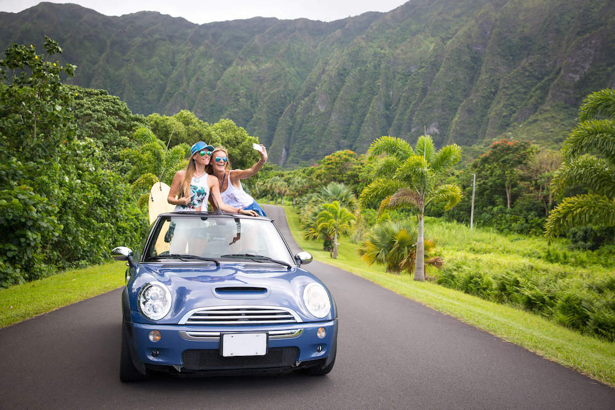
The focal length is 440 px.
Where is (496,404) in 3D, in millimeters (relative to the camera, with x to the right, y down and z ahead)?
(1551, 1634, 3578)

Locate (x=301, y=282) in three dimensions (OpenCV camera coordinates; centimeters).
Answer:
(-6, 68, 384)

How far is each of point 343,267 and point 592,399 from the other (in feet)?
60.3

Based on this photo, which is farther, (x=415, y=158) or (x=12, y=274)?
(x=415, y=158)

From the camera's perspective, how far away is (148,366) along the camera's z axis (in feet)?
11.0

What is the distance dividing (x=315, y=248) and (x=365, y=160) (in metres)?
27.4

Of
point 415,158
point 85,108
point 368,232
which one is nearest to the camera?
point 415,158

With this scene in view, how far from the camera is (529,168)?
166 feet

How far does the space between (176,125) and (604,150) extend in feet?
153

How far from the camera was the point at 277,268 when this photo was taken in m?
4.17

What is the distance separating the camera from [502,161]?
52.9m

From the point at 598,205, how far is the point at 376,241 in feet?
36.0

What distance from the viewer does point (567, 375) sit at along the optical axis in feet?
15.0

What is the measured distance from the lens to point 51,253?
11773 mm

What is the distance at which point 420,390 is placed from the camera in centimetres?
382

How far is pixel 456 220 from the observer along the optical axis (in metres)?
57.9

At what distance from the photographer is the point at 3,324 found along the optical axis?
5.70 m

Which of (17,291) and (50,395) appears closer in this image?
(50,395)

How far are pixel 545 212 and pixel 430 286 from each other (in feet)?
124

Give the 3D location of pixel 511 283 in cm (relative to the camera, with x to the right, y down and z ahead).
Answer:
(618, 238, 1319)

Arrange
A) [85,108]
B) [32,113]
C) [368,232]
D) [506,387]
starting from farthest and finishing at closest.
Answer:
[85,108] → [368,232] → [32,113] → [506,387]

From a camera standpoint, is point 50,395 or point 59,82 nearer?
point 50,395

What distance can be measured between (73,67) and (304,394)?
10.8m
